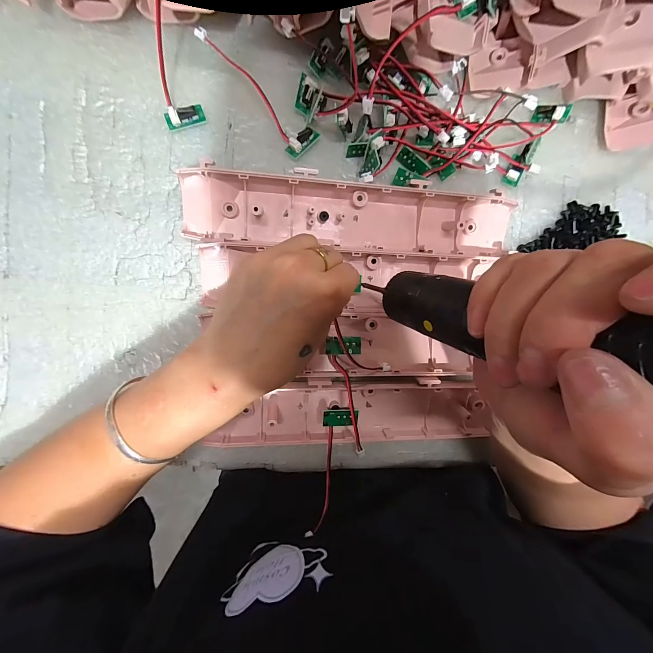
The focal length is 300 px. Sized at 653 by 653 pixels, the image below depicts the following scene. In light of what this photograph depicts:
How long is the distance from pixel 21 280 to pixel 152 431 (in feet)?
0.573

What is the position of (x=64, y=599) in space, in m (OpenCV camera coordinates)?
(-0.141, 0.147, 0.161)

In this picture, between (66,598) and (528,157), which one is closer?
(66,598)

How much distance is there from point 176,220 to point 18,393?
0.178m

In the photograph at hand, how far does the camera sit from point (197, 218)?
232 millimetres

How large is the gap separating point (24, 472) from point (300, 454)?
0.583 ft

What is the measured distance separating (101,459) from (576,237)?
408 mm

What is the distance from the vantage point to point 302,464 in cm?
26.3

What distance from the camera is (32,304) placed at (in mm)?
227

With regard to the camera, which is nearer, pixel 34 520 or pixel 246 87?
pixel 34 520

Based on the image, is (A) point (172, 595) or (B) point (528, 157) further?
(B) point (528, 157)

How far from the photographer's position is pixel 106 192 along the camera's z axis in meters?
0.230

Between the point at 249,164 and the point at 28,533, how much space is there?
0.277 metres

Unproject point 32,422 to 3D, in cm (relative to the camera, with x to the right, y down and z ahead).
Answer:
(-22.5, 7.3, 22.8)

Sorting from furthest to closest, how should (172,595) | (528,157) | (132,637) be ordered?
(528,157) > (172,595) > (132,637)

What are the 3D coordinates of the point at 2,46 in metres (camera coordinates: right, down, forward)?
(-0.236, -0.204, 0.217)

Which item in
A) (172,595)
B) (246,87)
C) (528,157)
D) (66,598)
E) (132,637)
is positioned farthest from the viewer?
(528,157)

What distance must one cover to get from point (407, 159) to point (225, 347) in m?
0.221

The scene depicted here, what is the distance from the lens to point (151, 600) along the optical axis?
7.86 inches

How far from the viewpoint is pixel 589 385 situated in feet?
0.259

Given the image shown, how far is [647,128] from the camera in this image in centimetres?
27.6

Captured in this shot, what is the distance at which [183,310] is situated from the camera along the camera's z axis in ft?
0.795

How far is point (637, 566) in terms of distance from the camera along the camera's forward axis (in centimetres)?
18.4
